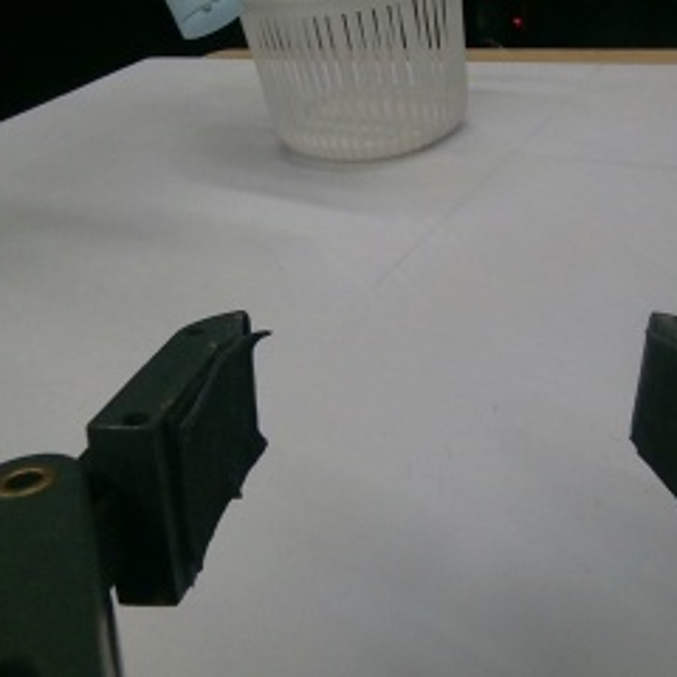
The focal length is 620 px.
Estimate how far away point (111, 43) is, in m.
0.867
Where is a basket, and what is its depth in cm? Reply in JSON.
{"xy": [359, 60], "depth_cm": 31.2}
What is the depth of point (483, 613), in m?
0.144
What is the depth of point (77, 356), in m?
0.252
